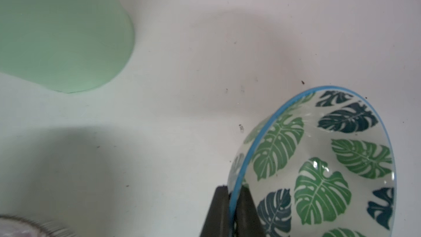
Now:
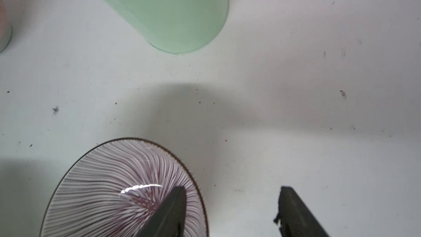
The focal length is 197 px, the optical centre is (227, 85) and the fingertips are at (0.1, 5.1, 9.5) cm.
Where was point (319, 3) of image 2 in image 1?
[221, 41]
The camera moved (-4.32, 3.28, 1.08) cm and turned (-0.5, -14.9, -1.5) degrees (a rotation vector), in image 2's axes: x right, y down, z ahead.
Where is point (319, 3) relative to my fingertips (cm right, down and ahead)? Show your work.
In image 1: (221, 41)
Lens distortion: small
With the camera's turn undone = (221, 41) rotated by (0.5, 14.9, 1.5) degrees = (274, 38)
Disparity in x = 274 − 319 = -45 px
Pixels from centre = 274 − 227 = 47 px
Depth = (focal length × move right − pixels from centre × move ahead) ÷ disparity = (197 × (-4.32) − 47 × 1.08) ÷ (-45) = (-851.04 − 50.76) ÷ (-45) = -901.8 ÷ (-45) = 20.0 cm
Right of the camera ≈ 9.3 cm
Down from the camera ≈ -7.8 cm
Offset = (right, down, depth) − fingertips = (9.3, -7.8, 20.0) − (0.1, 5.1, 9.5) = (9.2, -12.9, 10.5) cm
Between the fingers? no
